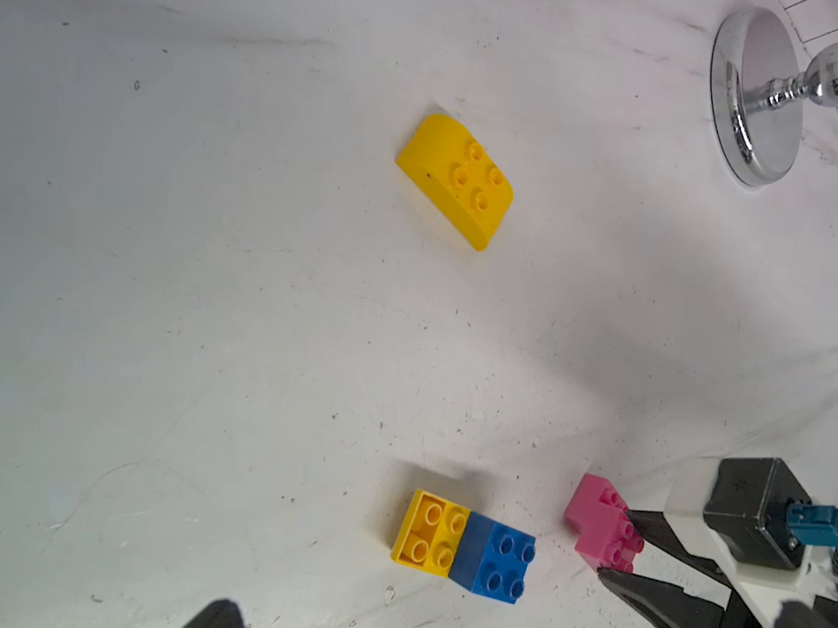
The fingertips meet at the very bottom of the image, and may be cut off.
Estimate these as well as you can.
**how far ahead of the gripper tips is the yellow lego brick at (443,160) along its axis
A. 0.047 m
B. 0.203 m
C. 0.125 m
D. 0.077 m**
B

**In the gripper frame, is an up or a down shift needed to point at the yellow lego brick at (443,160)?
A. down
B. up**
B

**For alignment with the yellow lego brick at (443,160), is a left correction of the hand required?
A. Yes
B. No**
A

